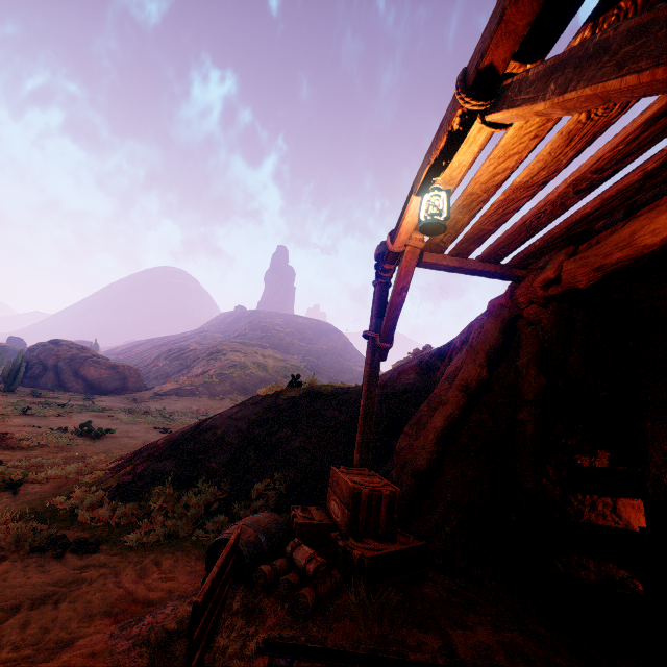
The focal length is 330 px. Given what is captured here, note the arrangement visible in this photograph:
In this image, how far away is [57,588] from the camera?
3.76 metres

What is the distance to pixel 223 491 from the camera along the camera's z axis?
6.29 metres

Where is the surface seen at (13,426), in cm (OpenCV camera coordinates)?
(-1188, 346, 1237)

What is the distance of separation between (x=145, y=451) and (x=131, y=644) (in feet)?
18.0

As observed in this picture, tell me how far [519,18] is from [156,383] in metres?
60.0

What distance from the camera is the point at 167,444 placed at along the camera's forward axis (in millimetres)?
7523

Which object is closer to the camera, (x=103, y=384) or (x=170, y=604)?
(x=170, y=604)

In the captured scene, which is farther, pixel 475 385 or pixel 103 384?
pixel 103 384

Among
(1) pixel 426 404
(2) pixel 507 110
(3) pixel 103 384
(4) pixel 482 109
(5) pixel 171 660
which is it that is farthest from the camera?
(3) pixel 103 384

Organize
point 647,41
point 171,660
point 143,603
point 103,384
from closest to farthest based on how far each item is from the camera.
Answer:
point 647,41, point 171,660, point 143,603, point 103,384

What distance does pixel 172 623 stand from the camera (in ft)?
9.57

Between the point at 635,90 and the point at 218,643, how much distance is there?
12.3 feet

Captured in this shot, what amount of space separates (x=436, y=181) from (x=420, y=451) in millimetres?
3827

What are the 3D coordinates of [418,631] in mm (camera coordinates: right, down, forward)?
(828, 2900, 3250)

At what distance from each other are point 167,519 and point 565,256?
7.28 metres

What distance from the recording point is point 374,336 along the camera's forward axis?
5.40m

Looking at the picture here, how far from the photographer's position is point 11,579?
384cm

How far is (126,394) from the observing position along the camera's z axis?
3322 cm

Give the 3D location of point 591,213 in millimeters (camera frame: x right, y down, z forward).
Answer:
(2823, -1318, 3650)

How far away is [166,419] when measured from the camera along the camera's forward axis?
20.6 m

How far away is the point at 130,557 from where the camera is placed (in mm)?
4516

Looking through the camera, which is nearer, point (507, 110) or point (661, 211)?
point (507, 110)

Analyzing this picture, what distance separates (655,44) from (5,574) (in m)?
6.77
